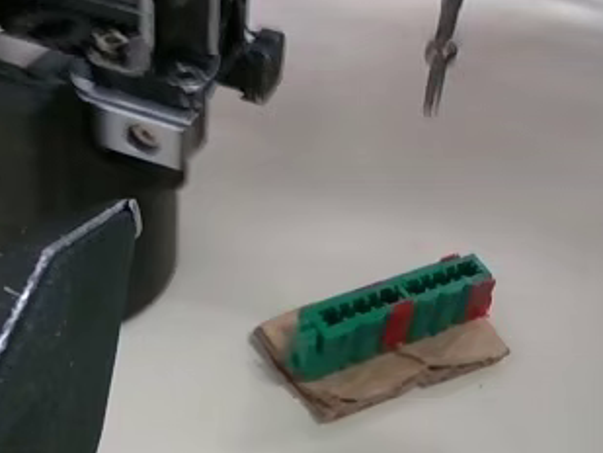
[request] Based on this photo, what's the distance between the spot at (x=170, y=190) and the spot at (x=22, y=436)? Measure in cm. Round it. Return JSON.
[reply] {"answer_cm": 10}
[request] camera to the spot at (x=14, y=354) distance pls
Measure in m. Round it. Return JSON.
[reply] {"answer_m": 0.07}
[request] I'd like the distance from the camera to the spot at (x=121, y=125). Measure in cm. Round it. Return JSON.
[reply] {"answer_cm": 13}
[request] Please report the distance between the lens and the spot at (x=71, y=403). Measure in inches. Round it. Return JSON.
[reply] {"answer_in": 3}
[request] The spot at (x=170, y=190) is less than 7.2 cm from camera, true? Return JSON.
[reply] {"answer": false}
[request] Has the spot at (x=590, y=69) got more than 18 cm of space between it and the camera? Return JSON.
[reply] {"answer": true}
